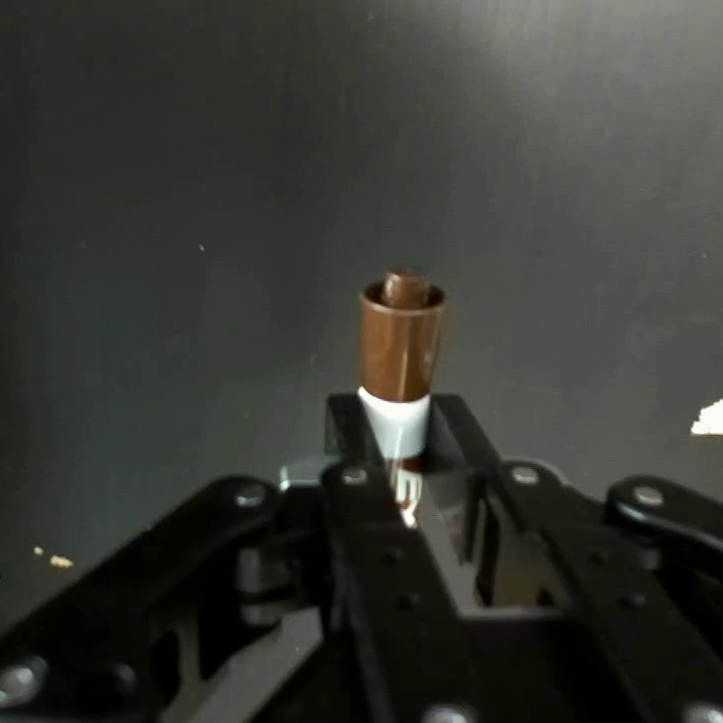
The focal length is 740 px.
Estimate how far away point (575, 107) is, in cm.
22.8
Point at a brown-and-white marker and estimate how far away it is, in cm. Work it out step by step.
Position in the image: (403, 302)
Edges: (358, 392), (429, 401)
Size in pixels = √((429 − 358)² + (401 − 392)²) = 72 px
Physical size ≈ 1.6 cm
Distance from the camera = focal length × physical size ÷ size in pixels = 740 × 1.6 ÷ 72 = 16.4 cm
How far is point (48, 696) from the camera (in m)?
0.081
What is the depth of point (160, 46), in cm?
21.6
